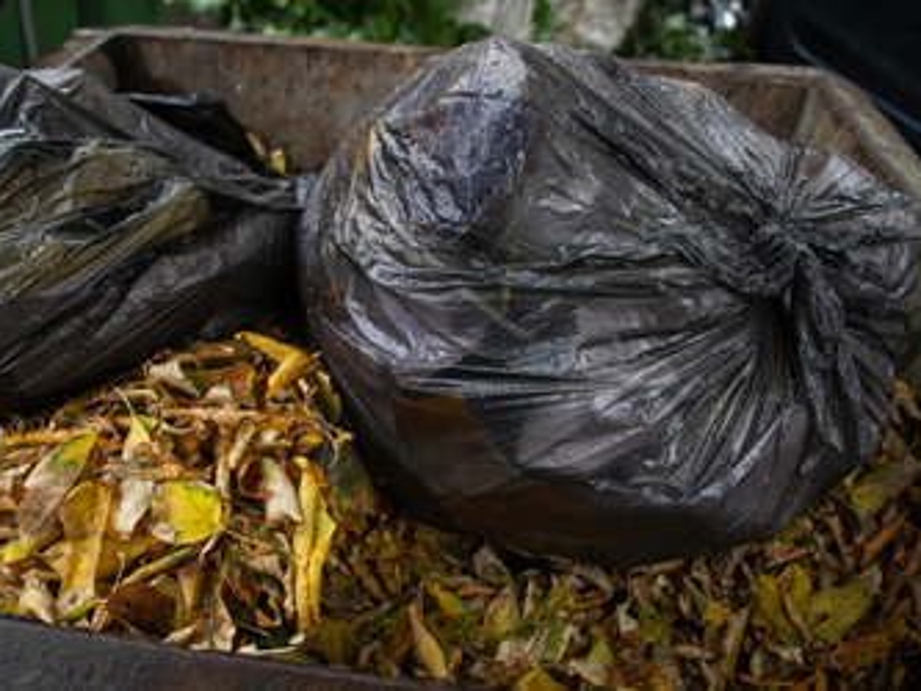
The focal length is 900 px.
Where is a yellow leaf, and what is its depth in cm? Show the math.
Position in the image: (311, 554)
Edge pixels: (305, 631), (313, 479)
Apparent size = √((313 − 305)² + (631 − 479)²) = 152 px
Real size ≈ 13.4 cm
Depth = focal length × real size / apparent size = 900 × 13.4 / 152 = 79.3 cm
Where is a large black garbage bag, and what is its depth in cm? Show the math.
Position in the image: (604, 305)
Edge pixels: (305, 228), (891, 382)
Apparent size = √((891 − 305)² + (382 − 228)²) = 606 px
Real size ≈ 51.8 cm
Depth = focal length × real size / apparent size = 900 × 51.8 / 606 = 76.9 cm
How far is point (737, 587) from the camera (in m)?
0.916
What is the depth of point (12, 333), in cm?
80.0
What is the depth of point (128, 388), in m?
0.888
